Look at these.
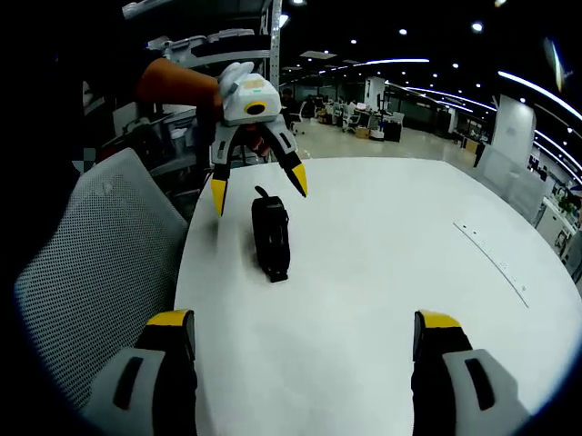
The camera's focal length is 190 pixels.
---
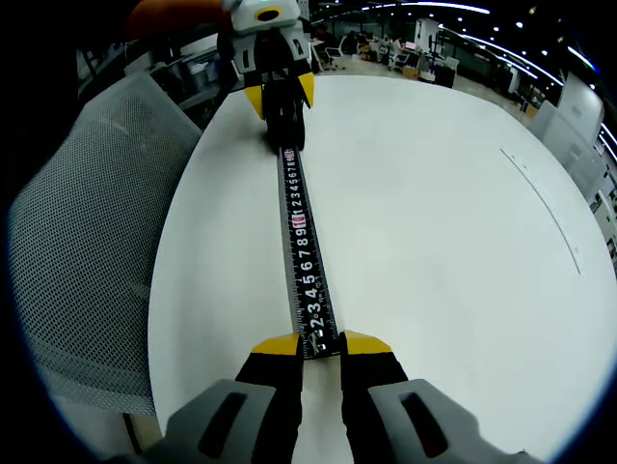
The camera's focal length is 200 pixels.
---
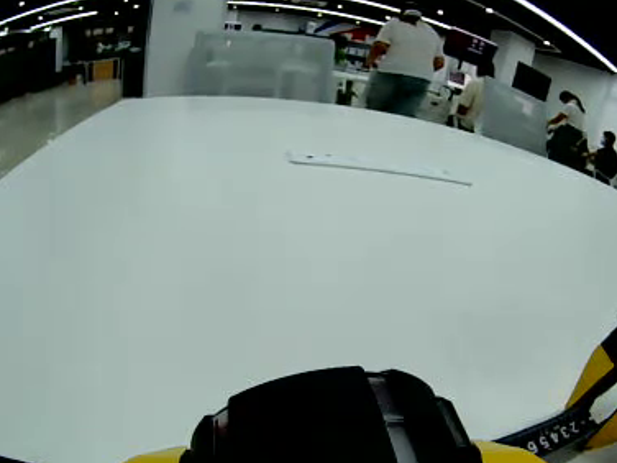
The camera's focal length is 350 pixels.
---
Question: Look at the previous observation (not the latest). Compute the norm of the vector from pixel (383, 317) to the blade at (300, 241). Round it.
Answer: 3 inches

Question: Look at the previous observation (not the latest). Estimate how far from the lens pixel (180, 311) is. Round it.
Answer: About 5 inches from the camera.

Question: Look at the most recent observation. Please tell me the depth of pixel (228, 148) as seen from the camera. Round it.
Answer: Estimated at 19 inches.

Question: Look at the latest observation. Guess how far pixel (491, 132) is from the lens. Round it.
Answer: Approximately 57 inches.

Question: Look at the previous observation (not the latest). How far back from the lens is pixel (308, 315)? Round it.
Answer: About 5 inches.

